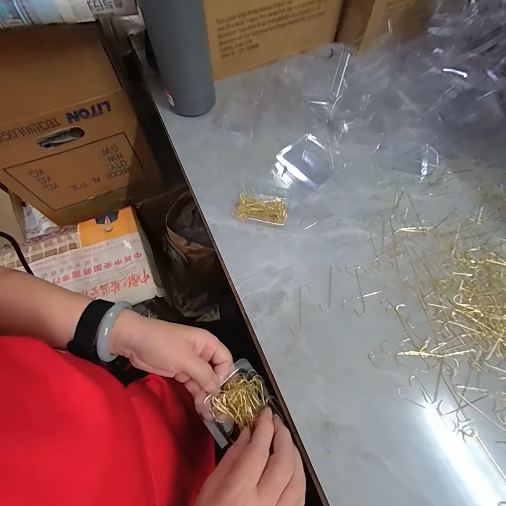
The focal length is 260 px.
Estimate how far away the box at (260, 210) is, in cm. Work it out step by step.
Opposite edges: (235, 206), (287, 213)
True span ≈ 7.4 cm
Apparent span = √((287 − 235)² + (213 − 206)²) = 52 px
Distance = focal length × true span ÷ apparent span = 260 × 7.4 ÷ 52 = 37.0 cm
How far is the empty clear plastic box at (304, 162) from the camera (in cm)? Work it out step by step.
Opposite edges: (290, 143), (324, 182)
True span ≈ 7.9 cm
Apparent span = √((324 − 290)² + (182 − 143)²) = 52 px
Distance = focal length × true span ÷ apparent span = 260 × 7.9 ÷ 52 = 39.5 cm
